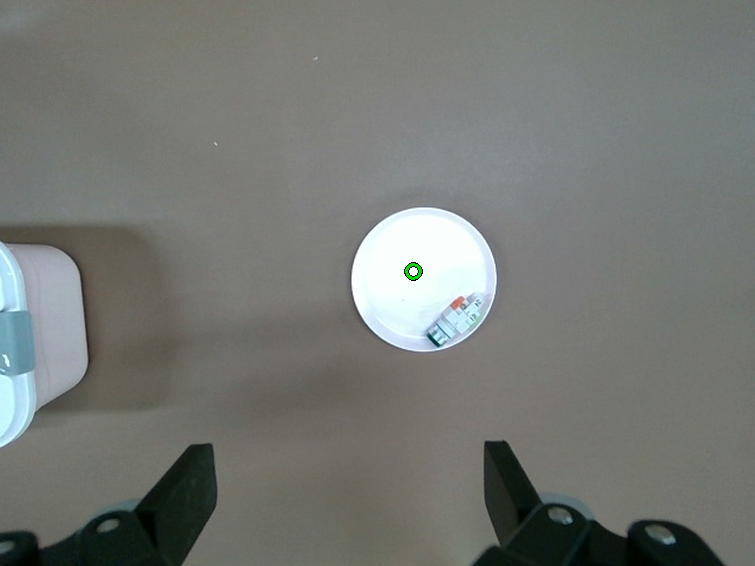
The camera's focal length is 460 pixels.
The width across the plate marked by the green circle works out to 0.187 meters.
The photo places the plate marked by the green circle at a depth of 0.593 meters.
